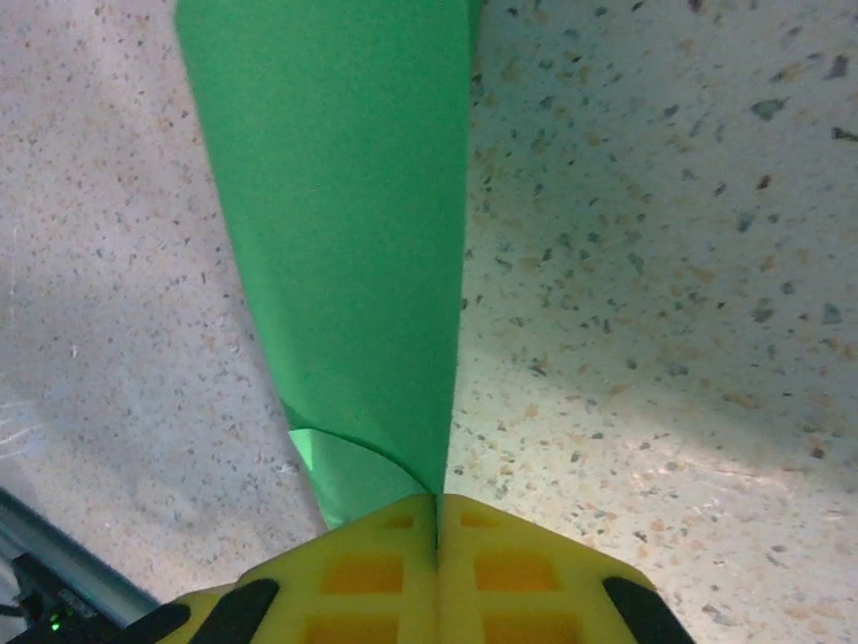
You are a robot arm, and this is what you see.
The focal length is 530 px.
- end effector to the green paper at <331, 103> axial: 6.8 centimetres.
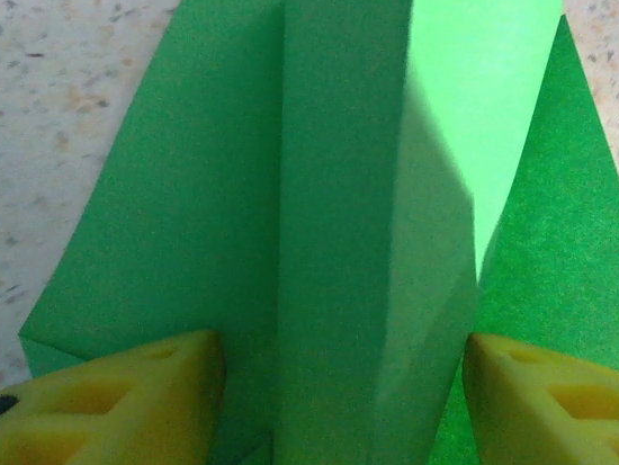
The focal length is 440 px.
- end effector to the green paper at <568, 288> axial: 0.6 centimetres.
